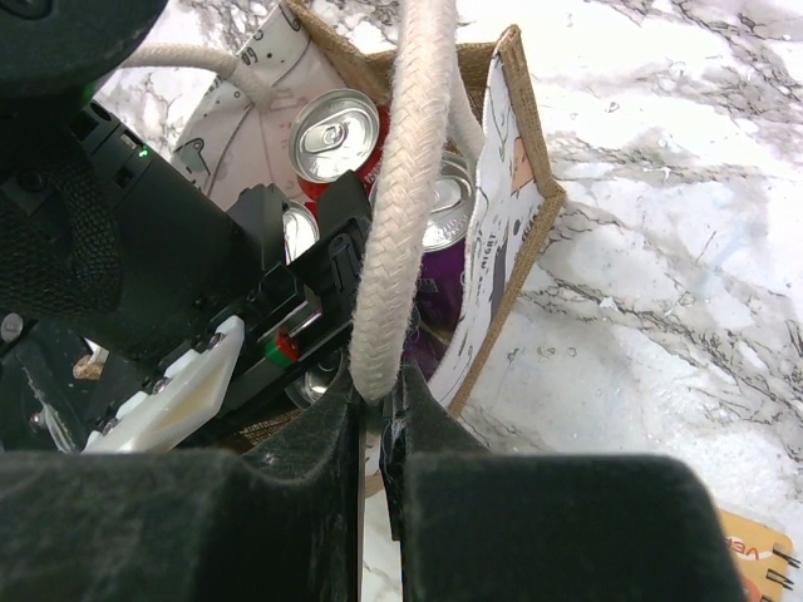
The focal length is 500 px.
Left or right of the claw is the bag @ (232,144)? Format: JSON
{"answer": "left"}
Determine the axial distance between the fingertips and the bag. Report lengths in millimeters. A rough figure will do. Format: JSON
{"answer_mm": 155}
